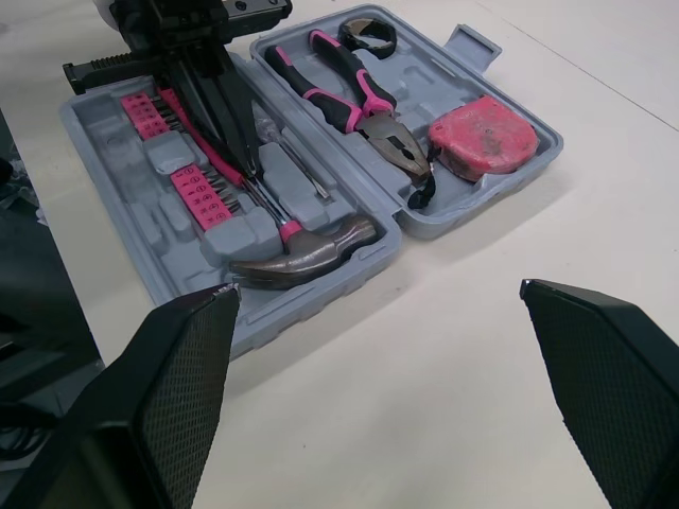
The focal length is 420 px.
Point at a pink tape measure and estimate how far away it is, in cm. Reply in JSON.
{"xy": [482, 135], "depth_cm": 25.5}
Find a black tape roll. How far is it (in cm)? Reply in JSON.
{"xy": [367, 31], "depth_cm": 33.7}
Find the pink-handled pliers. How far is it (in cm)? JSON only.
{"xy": [361, 100], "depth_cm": 27.9}
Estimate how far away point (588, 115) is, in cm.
30.3
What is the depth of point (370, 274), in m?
0.213
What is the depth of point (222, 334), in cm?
9.0
